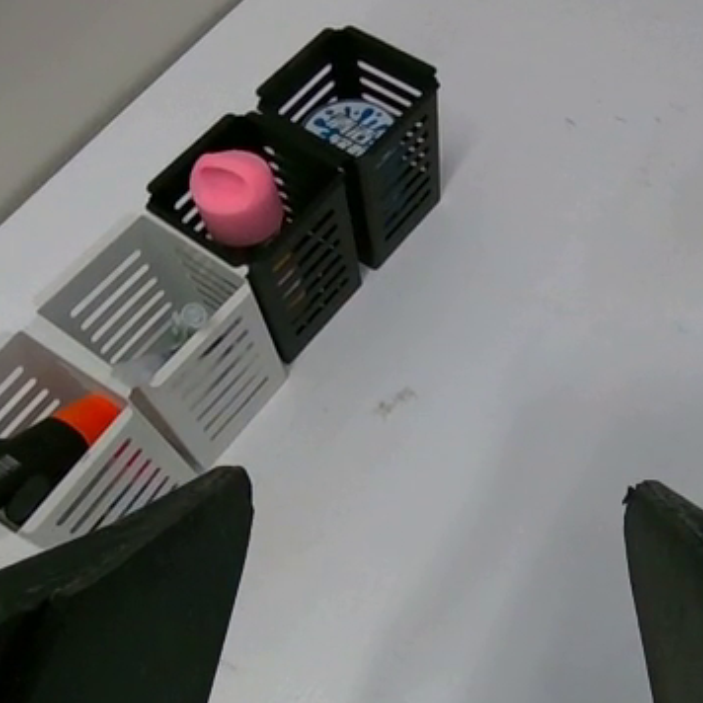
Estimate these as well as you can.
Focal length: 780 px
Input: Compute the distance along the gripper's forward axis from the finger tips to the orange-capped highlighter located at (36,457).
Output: 12.5 cm
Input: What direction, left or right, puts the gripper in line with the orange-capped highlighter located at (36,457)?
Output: Left
